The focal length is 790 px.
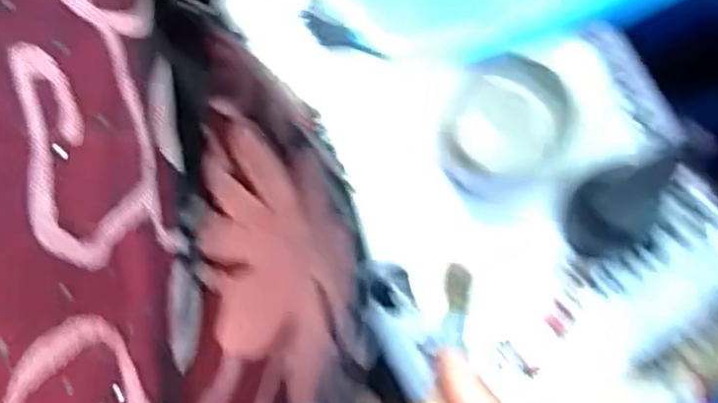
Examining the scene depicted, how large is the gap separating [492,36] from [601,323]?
1.216 ft

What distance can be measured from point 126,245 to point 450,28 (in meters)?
0.126

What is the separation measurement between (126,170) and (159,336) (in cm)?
6.2

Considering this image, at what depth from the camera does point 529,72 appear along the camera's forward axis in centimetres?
50.7

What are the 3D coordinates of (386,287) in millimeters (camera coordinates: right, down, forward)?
(18, 57, 525)

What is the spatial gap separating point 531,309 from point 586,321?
3.8 cm

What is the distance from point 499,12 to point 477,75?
322 millimetres

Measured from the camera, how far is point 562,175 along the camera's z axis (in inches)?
21.09

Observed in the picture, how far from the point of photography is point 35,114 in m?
0.230

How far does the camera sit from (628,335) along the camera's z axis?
532 mm

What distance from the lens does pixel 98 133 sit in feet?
0.819

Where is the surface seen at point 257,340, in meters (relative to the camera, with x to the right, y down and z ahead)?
(-0.044, 0.061, 0.345)

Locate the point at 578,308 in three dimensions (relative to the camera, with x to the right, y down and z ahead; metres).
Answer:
(0.146, 0.071, 0.533)

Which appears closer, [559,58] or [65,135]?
[65,135]

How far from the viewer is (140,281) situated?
0.264 m

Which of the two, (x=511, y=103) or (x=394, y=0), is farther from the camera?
(x=511, y=103)

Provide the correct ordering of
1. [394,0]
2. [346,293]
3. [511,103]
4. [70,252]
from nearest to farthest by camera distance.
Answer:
[394,0]
[70,252]
[346,293]
[511,103]

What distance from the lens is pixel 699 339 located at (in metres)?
0.532

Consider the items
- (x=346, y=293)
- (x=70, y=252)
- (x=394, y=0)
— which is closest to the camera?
(x=394, y=0)

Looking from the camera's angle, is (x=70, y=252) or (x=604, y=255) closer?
(x=70, y=252)

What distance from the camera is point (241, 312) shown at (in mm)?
339

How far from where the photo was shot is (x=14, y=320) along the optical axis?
0.220m

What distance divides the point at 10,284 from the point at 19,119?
4.7 cm
